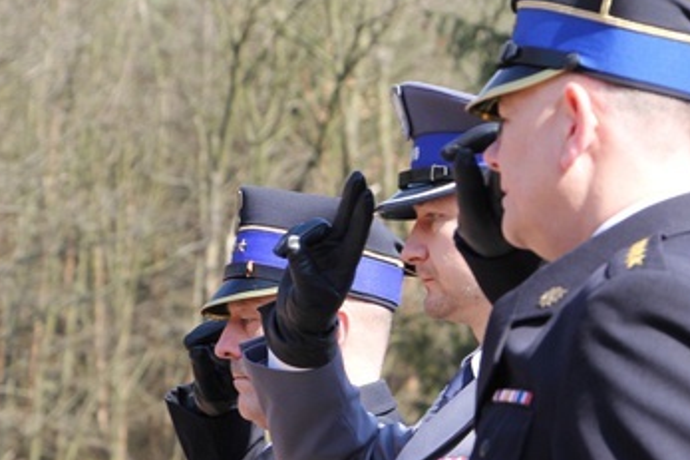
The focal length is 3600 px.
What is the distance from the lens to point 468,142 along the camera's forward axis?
467 cm

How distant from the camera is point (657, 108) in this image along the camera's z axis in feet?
12.9

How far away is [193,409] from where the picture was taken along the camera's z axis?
25.8ft

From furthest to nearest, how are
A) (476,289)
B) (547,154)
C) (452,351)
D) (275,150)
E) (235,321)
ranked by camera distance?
(275,150) → (452,351) → (235,321) → (476,289) → (547,154)

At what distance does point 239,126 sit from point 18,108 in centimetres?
365

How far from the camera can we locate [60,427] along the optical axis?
34.9 metres

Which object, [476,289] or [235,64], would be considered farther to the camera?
[235,64]

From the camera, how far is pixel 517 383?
3770 mm

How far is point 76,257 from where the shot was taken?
1465 inches

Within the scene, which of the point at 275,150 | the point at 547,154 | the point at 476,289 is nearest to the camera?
the point at 547,154

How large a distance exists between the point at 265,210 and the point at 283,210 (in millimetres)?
37

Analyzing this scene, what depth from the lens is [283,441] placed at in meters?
5.37

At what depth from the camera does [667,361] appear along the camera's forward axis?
3.47m

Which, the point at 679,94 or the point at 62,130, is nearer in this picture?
the point at 679,94

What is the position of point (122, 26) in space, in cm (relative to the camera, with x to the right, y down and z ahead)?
(-225, -205, 3654)

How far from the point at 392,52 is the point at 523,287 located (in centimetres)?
2816

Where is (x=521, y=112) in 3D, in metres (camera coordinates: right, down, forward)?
(0.20, -0.13, 4.00)

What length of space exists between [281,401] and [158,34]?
1295 inches

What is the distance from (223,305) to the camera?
23.3 ft

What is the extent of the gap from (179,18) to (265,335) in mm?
32794

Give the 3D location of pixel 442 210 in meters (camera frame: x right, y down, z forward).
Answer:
(0.16, -0.03, 5.77)

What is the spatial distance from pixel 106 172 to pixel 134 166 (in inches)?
20.4

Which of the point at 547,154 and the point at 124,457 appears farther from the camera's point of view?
the point at 124,457
